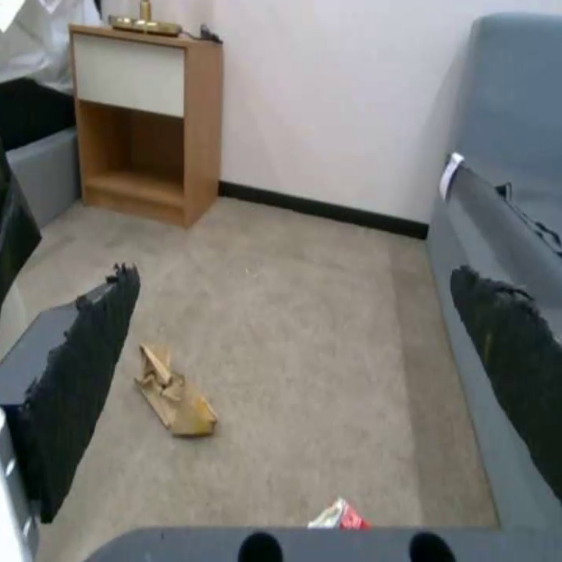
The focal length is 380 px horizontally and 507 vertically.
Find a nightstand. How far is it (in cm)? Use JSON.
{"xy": [148, 90], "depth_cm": 116.3}
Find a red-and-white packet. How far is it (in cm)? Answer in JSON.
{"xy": [339, 516], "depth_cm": 53.4}
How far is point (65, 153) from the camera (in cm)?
124.6
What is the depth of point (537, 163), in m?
1.098
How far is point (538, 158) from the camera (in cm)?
109.7
